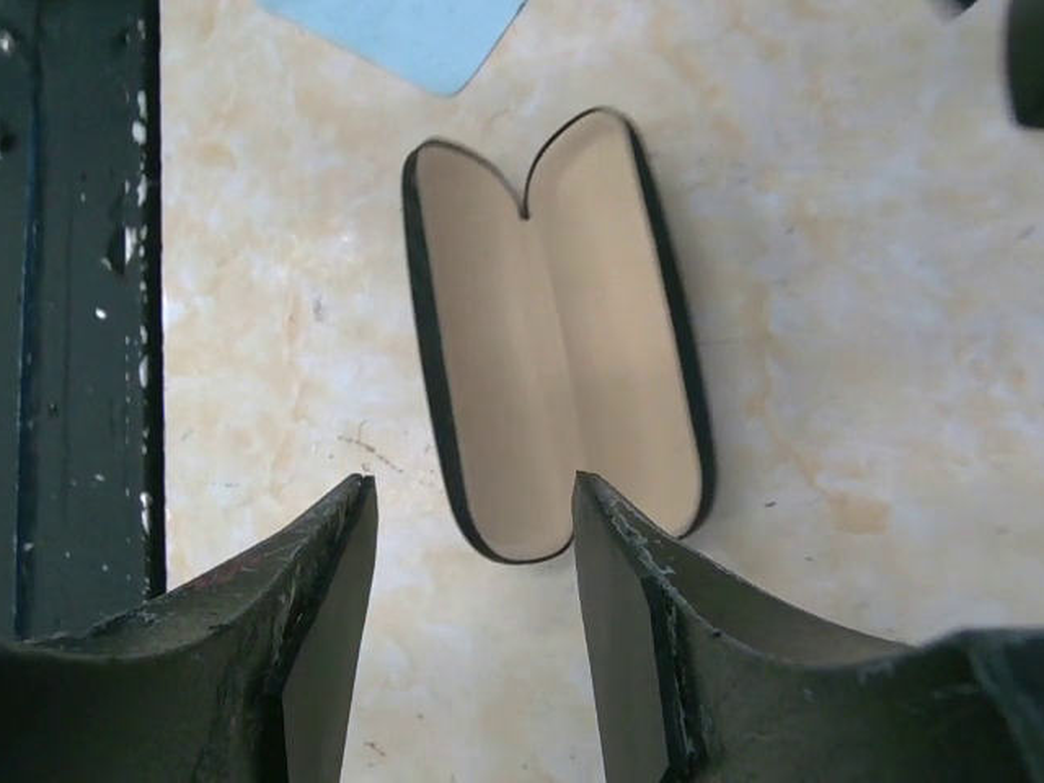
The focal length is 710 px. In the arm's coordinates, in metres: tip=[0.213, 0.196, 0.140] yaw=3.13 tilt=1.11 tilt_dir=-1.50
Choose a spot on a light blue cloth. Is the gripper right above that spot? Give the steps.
Light blue cloth: at (431, 39)
Going straight down, the gripper lands at: (527, 524)
Gap right in the picture ≈ -0.046 m
Gap up in the picture ≈ 0.226 m
Picture right, in the arm's axes = (cos(yaw), sin(yaw)) = (cos(3.13), sin(3.13)) = (-1.000, 0.012)
Picture up, in the arm's axes = (-sin(yaw), cos(yaw)) = (-0.012, -1.000)
Move = gap right × picture right + gap up × picture up = -0.046 × (-1.000, 0.012) + 0.226 × (-0.012, -1.000) = (0.043, -0.227) m
Goal = tip + move = (0.213, 0.196) + (0.043, -0.227) = (0.256, -0.031) m
Distance to move = √(0.043² + (-0.227)²) = 0.231 m
Lined up (within 0.02 m)? 0.231 ≥ 0.02, so no
